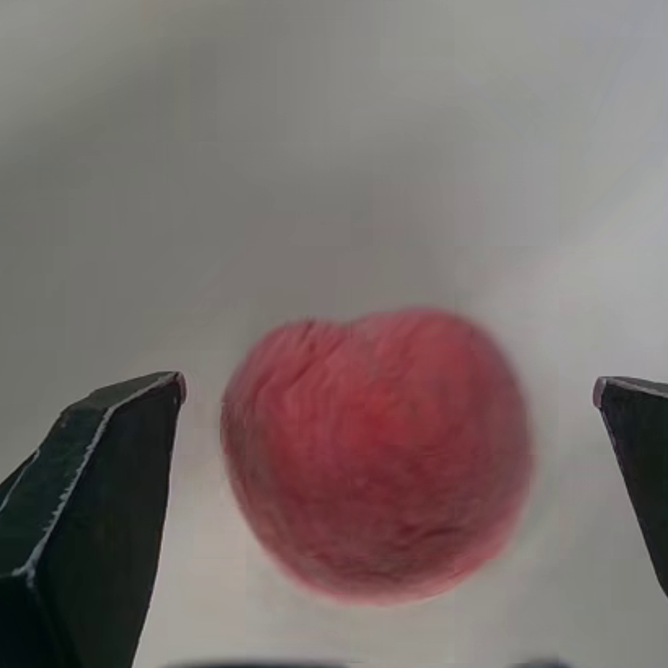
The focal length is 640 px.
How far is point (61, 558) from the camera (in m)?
0.061
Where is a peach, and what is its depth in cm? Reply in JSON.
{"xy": [377, 450], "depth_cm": 10.1}
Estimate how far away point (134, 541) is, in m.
0.077
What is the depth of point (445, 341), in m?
0.110
